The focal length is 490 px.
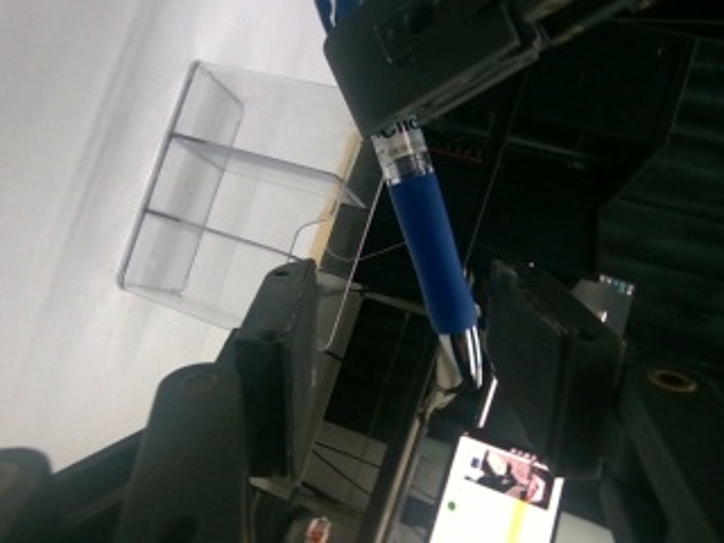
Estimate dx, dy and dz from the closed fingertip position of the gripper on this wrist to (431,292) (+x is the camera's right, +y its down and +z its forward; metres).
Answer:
(0.008, -0.001, 0.005)

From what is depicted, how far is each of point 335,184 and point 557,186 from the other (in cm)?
203.5

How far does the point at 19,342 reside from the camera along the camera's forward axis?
20.5cm

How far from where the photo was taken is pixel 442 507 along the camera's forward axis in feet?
5.512

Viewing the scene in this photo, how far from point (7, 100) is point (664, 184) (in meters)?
2.706

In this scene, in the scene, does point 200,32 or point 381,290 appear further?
point 381,290

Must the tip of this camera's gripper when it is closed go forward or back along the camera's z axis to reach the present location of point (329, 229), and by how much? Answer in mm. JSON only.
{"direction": "forward", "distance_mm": 165}

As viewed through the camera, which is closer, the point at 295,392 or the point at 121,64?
the point at 295,392

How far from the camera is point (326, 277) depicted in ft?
0.918

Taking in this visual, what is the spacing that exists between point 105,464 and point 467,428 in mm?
1776

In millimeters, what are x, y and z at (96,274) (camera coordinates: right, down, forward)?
(-127, 2, 234)

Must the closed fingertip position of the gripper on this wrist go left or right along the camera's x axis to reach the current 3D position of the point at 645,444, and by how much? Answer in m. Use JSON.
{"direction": "right", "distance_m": 0.026}

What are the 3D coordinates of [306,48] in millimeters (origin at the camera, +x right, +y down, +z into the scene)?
(-41, -164, 360)

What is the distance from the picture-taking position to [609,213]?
94.55 inches

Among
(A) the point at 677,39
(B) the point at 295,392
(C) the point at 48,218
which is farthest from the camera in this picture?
(A) the point at 677,39

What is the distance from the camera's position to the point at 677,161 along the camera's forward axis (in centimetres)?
233.0

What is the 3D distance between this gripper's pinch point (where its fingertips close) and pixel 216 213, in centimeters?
15.3

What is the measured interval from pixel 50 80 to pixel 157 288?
3.99 inches

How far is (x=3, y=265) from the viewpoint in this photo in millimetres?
188

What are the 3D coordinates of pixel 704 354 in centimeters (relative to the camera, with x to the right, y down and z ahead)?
(163.5, 39.4, 234.1)

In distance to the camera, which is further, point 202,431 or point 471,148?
point 471,148

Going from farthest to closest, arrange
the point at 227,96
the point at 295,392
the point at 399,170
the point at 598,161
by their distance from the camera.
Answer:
1. the point at 598,161
2. the point at 227,96
3. the point at 399,170
4. the point at 295,392

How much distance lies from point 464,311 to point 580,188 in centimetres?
214.6

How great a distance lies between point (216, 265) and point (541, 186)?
201.4 cm

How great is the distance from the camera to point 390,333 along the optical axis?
1878 millimetres

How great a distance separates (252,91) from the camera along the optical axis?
0.244m

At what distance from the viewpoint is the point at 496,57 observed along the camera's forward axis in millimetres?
91
